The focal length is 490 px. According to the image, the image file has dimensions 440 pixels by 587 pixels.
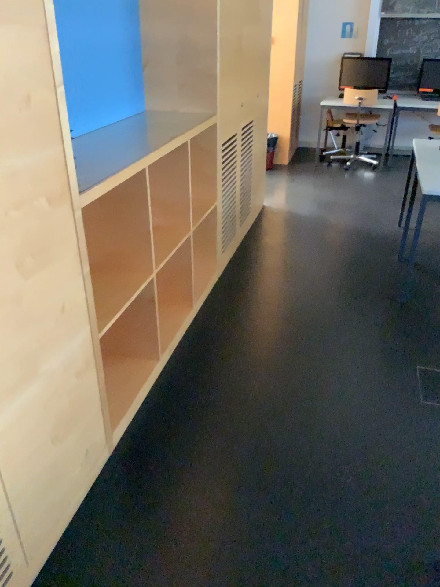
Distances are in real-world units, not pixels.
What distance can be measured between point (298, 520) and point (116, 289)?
1.15m

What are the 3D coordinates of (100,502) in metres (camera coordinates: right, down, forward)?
(-0.43, 0.78, 1.78)

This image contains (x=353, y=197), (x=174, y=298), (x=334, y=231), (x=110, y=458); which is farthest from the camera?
(x=353, y=197)

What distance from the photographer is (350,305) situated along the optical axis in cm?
306

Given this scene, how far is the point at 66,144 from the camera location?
4.56 feet

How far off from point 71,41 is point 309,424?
1.94m

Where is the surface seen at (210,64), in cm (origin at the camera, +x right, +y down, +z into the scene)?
(-5, -128, 282)

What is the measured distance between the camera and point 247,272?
345 cm

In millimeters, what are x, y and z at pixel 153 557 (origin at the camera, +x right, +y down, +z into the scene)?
(-214, 881, 1597)

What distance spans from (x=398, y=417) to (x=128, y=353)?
51.0 inches

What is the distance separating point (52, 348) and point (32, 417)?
0.20 metres

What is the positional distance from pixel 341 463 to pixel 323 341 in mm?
868

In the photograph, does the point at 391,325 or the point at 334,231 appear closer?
the point at 391,325

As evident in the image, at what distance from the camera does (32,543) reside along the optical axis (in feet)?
4.91

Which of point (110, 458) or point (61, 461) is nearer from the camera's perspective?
point (61, 461)

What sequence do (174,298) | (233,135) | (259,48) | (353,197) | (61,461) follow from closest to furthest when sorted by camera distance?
(61,461)
(174,298)
(233,135)
(259,48)
(353,197)

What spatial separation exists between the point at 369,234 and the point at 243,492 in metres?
2.82

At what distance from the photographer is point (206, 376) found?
2.43 metres

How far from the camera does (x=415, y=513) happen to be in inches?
68.9

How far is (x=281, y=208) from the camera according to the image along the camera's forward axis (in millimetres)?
4652

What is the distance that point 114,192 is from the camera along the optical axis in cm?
206

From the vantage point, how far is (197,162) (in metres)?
3.01
